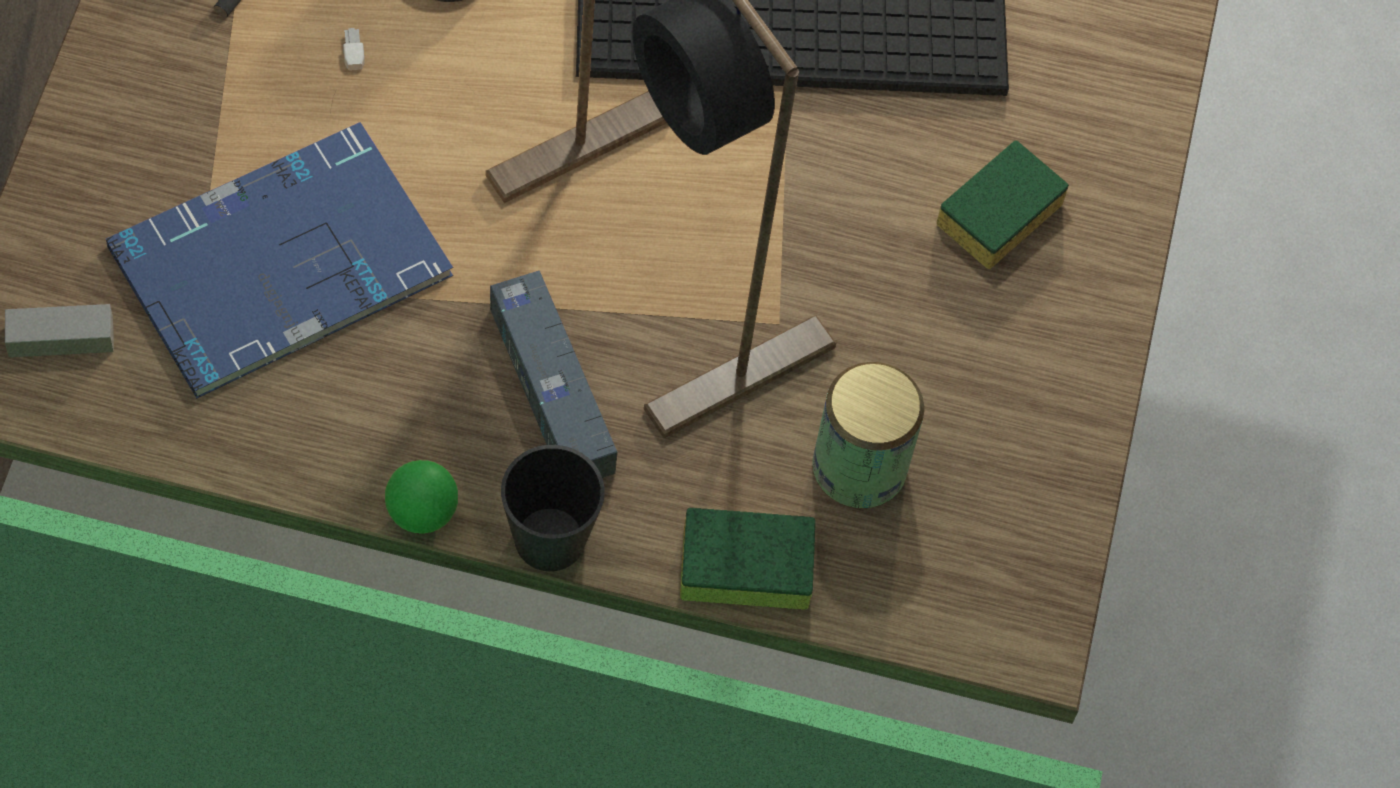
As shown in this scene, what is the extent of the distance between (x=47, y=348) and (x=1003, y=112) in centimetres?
80.0

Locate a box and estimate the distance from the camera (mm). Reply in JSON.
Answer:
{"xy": [550, 369], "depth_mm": 2420}

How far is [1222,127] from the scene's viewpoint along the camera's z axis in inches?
134.03

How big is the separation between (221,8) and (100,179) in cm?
18.2

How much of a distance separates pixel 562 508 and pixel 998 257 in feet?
1.366

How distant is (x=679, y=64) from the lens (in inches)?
86.21

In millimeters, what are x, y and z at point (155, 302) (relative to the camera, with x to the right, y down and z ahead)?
(-425, -71, 2451)

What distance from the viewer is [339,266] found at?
2.477 m

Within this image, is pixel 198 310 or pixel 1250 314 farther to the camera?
pixel 1250 314

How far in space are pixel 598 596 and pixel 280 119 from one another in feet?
1.600

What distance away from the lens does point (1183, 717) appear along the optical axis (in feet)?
10.115

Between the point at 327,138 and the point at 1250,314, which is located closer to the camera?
the point at 327,138

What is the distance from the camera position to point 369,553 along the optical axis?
3105mm

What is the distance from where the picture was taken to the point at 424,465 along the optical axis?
2.362m

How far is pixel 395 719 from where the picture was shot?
2.367 metres

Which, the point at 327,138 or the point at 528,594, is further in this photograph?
the point at 528,594

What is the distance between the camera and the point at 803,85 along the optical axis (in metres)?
2.597

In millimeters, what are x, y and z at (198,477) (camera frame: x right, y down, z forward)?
(-383, 64, 2401)
